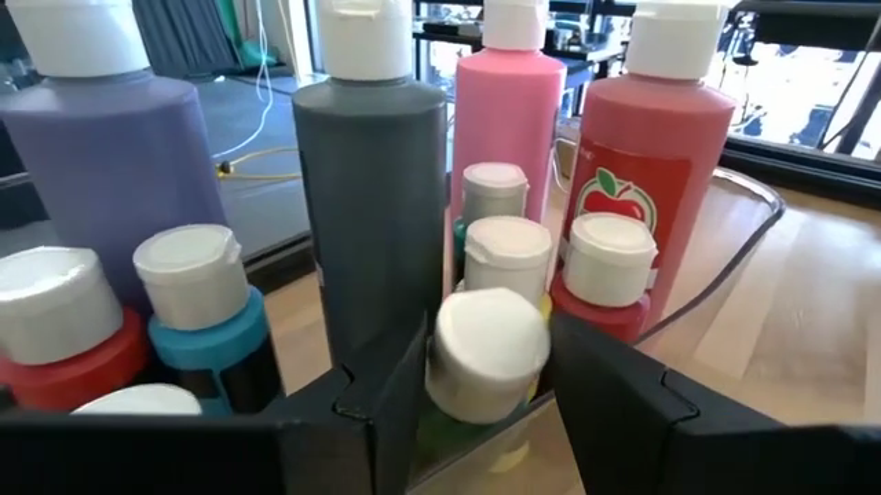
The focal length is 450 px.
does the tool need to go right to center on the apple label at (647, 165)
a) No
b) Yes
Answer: b
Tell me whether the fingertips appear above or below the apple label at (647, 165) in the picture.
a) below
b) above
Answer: a
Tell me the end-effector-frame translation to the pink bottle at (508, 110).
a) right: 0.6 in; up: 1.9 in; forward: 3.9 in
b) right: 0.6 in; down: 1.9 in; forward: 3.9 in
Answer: a
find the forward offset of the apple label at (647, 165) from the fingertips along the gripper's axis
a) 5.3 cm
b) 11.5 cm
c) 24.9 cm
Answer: a
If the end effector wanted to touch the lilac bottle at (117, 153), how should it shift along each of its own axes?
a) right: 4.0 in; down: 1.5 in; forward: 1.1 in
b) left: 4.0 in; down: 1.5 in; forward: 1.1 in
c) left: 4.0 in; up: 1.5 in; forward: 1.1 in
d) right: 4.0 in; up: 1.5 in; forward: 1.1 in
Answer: c
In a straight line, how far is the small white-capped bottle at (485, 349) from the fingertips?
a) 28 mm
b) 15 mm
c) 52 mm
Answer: b
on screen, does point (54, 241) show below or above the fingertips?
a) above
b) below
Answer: a
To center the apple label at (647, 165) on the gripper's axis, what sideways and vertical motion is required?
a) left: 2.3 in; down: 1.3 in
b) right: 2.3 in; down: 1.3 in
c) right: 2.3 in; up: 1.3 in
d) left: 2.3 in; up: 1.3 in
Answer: c
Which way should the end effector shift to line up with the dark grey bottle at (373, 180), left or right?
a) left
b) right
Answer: a
